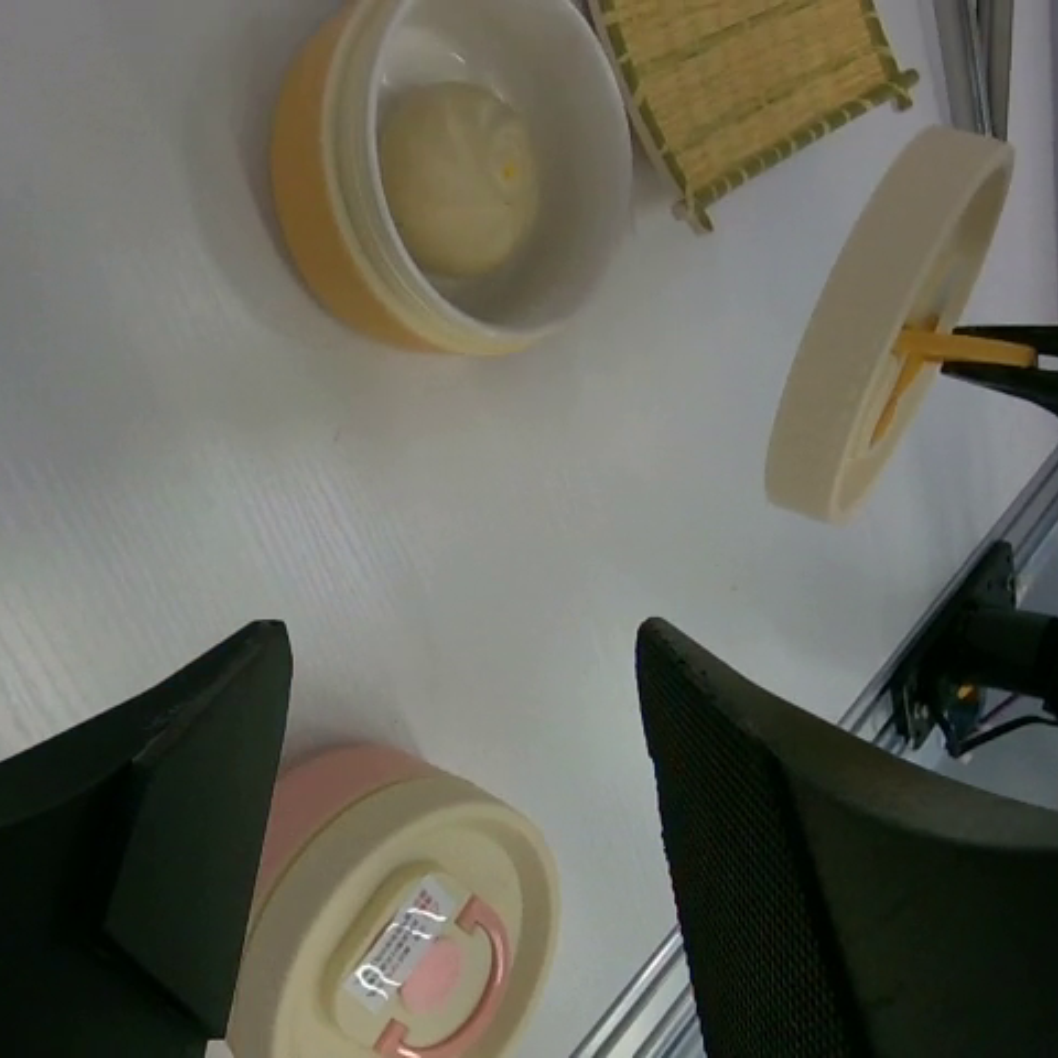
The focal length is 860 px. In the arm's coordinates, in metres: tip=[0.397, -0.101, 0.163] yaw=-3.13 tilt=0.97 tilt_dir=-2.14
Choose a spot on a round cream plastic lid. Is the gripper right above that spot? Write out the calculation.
Round cream plastic lid: at (907, 270)
Spot straight below the gripper: (163, 554)
Error right in the picture ≈ 0.136 m
Error up in the picture ≈ 0.076 m
Picture right, in the arm's axes = (cos(yaw), sin(yaw)) = (cos(-3.13), sin(-3.13)) = (-1.000, -0.012)
Picture up, in the arm's axes = (-sin(yaw), cos(yaw)) = (0.012, -1.000)
Move = error right * picture right + error up * picture up = 0.136 * (-1.000, -0.012) + 0.076 * (0.012, -1.000) = (-0.135, -0.078) m
Target = tip + move = (0.397, -0.101) + (-0.135, -0.078) = (0.262, -0.179) m
Length of the move = sqrt((-0.135)^2 + (-0.078)^2) = 0.156 m
Lined up (within 0.02 m)? 0.156 >= 0.02, so no
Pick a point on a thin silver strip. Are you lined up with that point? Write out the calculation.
Thin silver strip: at (651, 1023)
Spot straight below the gripper: (163, 554)
Error right in the picture ≈ 0.265 m
Error up in the picture ≈ -0.289 m
Picture right, in the arm's axes = (cos(yaw), sin(yaw)) = (cos(-3.13), sin(-3.13)) = (-1.000, -0.012)
Picture up, in the arm's axes = (-sin(yaw), cos(yaw)) = (0.012, -1.000)
Move = error right * picture right + error up * picture up = 0.265 * (-1.000, -0.012) + (-0.289) * (0.012, -1.000) = (-0.268, 0.286) m
Target = tip + move = (0.397, -0.101) + (-0.268, 0.286) = (0.129, 0.185) m
Length of the move = sqrt((-0.268)^2 + 0.286^2) = 0.392 m
Lined up (within 0.02 m)? 0.392 >= 0.02, so no
